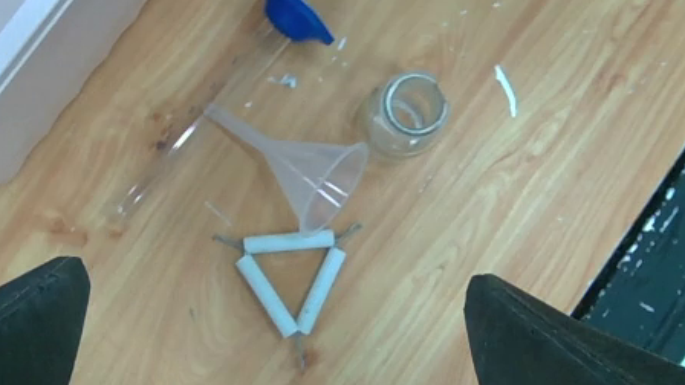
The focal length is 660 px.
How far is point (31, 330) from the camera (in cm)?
11.7
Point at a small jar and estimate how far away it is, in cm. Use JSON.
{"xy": [405, 106], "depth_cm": 35.5}
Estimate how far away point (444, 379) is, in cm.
40.1
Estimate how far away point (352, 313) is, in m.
0.405
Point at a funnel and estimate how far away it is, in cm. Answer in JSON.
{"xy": [315, 167], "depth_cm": 38.0}
